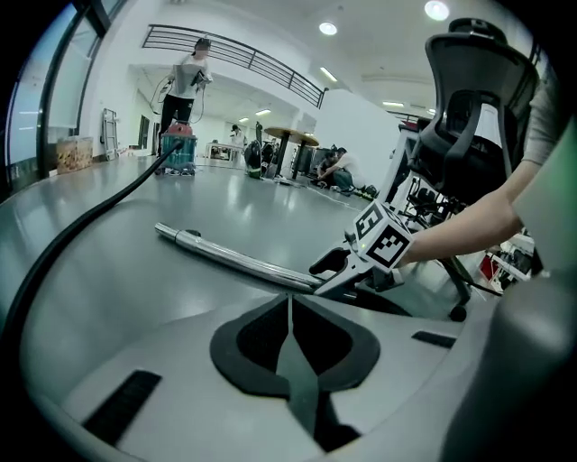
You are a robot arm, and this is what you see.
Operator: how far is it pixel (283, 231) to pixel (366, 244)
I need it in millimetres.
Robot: ~367 mm
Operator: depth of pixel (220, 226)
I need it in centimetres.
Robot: Roughly 43.5 cm from the viewpoint.
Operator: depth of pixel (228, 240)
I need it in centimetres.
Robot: About 38.2 cm.
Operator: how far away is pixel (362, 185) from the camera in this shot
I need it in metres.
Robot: It's 2.372 m away.
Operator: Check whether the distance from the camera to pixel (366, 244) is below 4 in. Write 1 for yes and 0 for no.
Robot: 0
